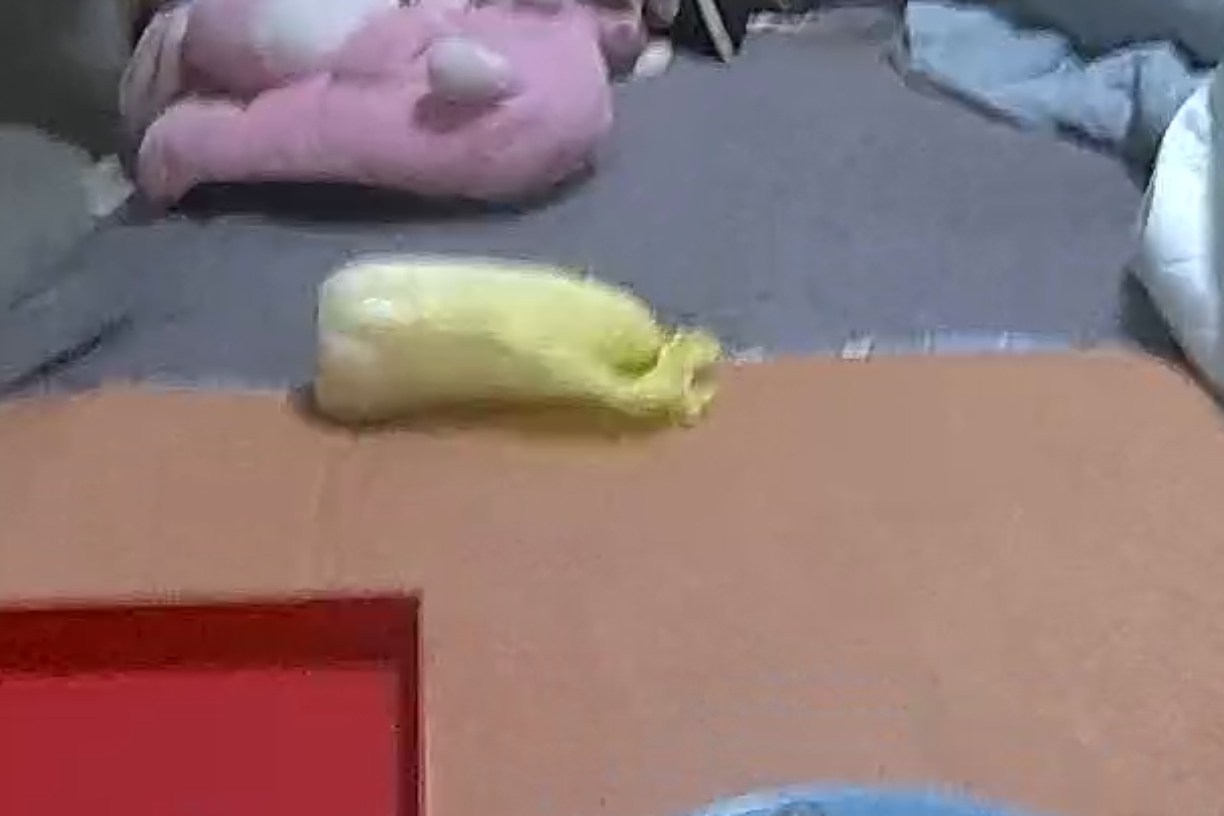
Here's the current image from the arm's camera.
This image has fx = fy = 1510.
After a horizontal flip of this frame, like a selfie preview, where would the empty red tray at (83, 768) appear: right or left? Right
Is the empty red tray at (83, 768) closer to the image's right edge than to its left edge? No
